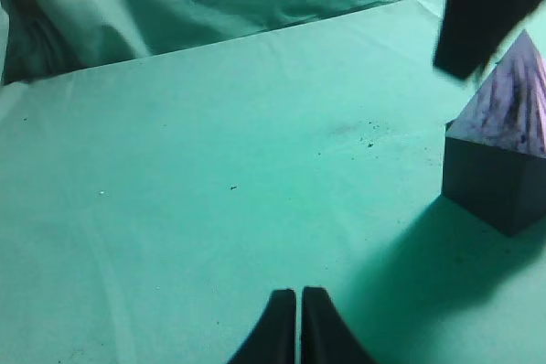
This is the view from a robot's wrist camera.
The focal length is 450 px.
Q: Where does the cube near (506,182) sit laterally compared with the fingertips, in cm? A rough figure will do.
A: Something like 11 centimeters right.
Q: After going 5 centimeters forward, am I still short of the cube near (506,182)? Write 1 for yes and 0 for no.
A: 1
